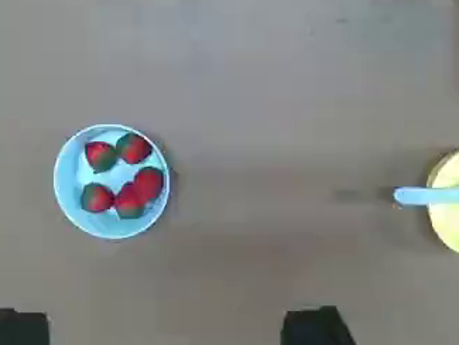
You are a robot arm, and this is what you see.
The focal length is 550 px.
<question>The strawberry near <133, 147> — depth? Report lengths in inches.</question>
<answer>22 inches.</answer>
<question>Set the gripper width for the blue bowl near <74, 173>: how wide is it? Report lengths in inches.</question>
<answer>5 inches.</answer>
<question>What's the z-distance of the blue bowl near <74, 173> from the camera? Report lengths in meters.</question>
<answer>0.58 meters.</answer>
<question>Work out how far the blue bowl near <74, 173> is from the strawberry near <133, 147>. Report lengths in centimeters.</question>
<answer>7 centimeters.</answer>
